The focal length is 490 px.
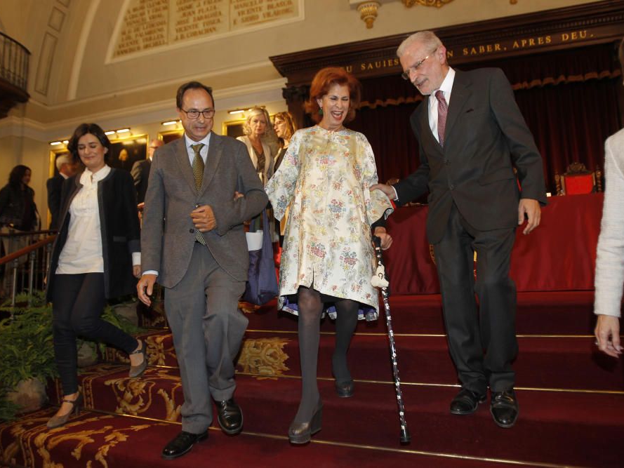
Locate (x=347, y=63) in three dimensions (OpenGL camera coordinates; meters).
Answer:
(0.61, 2.97, -8.54)

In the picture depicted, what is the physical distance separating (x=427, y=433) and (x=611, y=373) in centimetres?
106

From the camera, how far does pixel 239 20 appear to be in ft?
31.3

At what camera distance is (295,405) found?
267 cm

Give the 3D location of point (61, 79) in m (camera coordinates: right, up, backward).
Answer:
(-5.60, 3.45, -10.91)

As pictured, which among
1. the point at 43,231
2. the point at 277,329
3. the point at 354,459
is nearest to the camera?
the point at 354,459

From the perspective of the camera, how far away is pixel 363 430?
98.0 inches

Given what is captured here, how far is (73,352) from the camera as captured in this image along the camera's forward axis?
3.11m

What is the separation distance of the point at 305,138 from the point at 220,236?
0.71 m

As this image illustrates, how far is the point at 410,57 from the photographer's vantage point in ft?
8.13

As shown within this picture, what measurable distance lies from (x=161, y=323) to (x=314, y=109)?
2820 millimetres

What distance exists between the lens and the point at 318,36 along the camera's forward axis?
892 centimetres

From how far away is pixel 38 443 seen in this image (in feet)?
9.49

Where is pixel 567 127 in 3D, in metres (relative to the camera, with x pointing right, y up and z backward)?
(4.10, 1.71, -7.89)

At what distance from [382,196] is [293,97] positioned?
6.43m

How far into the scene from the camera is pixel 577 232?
423 cm

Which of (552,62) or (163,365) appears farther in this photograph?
(552,62)

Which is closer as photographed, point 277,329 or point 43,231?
point 277,329

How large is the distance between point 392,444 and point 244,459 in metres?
0.72

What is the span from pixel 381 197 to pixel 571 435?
1414mm

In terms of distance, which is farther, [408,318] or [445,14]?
[445,14]

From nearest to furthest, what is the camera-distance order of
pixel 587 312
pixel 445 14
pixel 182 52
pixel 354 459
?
pixel 354 459, pixel 587 312, pixel 445 14, pixel 182 52

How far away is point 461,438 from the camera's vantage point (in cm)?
226
